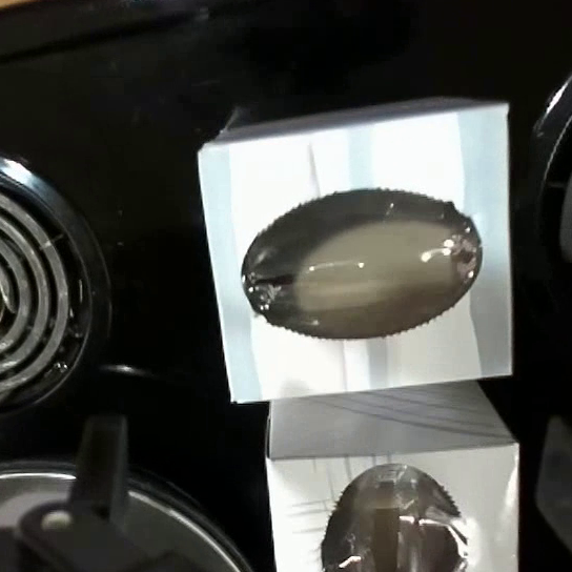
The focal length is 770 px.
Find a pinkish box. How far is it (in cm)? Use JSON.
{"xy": [360, 263], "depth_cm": 31.8}
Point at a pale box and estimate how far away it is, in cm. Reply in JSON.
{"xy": [397, 524], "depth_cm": 35.9}
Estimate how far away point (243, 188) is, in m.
0.31
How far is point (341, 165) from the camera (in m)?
0.30
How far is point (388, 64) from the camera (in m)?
0.41
